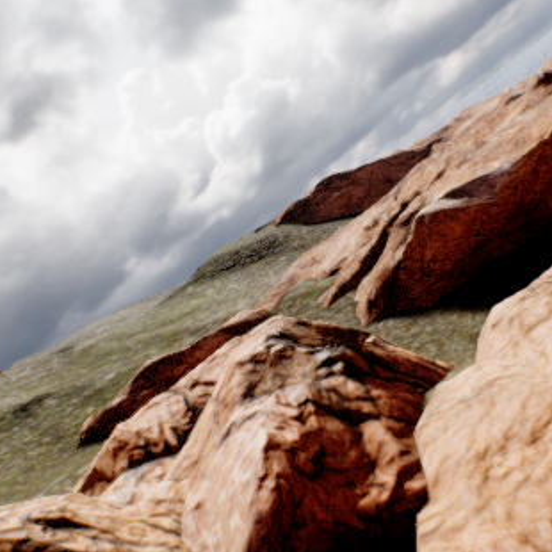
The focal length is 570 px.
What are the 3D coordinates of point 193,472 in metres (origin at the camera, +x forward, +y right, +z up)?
(24.95, -3.61, -8.60)

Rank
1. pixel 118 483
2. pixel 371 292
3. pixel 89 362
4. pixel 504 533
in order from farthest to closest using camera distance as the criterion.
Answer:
1. pixel 89 362
2. pixel 371 292
3. pixel 118 483
4. pixel 504 533

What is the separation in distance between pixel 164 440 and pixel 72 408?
2146cm

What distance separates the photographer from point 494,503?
15488mm

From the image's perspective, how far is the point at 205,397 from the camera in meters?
34.5

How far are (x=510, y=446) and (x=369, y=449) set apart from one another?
4762 mm

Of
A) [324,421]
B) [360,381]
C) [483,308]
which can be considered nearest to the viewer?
[324,421]

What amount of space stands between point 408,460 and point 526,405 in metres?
4.17

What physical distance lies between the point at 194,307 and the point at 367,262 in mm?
27004

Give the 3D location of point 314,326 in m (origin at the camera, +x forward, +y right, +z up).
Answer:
(28.51, 1.91, -2.55)

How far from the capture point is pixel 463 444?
59.6 ft

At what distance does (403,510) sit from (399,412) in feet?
13.7

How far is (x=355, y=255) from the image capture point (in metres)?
48.4

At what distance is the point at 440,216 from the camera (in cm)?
3530

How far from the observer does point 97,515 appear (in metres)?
20.8

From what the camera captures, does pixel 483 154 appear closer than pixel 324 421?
No

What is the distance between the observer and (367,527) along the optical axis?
17671 mm

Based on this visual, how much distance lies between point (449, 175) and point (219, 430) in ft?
84.5

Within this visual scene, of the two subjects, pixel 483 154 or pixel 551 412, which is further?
pixel 483 154

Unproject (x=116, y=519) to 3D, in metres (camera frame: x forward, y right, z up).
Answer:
(21.03, -5.86, -8.96)

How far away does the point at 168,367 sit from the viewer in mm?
43137

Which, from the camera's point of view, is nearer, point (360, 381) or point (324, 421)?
point (324, 421)

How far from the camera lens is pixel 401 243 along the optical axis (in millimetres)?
38767
